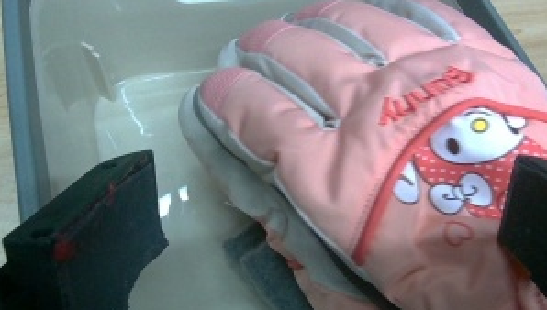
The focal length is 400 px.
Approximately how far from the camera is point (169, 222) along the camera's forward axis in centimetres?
19.4

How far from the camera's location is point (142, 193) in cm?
8.4

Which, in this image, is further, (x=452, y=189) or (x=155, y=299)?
(x=155, y=299)

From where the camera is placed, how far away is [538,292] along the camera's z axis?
0.085m

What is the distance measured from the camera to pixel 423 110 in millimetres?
101

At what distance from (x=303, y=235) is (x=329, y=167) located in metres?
0.024

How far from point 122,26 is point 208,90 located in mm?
83

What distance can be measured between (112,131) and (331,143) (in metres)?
0.143

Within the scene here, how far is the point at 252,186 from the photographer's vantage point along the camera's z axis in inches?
5.09

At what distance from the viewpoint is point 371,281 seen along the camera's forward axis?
0.101 m

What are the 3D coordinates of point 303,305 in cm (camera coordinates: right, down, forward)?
(1.4, 6.9, 18.1)

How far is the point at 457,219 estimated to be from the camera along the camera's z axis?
0.314 ft

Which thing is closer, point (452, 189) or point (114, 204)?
point (114, 204)

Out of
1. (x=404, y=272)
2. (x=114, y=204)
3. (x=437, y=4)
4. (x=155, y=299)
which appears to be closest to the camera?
(x=114, y=204)

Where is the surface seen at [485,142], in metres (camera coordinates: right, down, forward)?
(0.054, -0.003, 0.098)

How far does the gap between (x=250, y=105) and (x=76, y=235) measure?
6.8 centimetres

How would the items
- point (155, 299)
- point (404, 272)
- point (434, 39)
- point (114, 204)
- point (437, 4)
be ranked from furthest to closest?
point (155, 299)
point (437, 4)
point (434, 39)
point (404, 272)
point (114, 204)

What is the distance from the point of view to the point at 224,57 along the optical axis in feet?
0.522

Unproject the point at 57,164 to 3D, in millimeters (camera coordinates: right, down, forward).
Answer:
(-68, 3, 129)

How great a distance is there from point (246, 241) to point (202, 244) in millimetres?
21

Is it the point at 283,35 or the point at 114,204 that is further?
the point at 283,35

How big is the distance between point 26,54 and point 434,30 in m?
0.134

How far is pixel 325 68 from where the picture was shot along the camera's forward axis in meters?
0.119
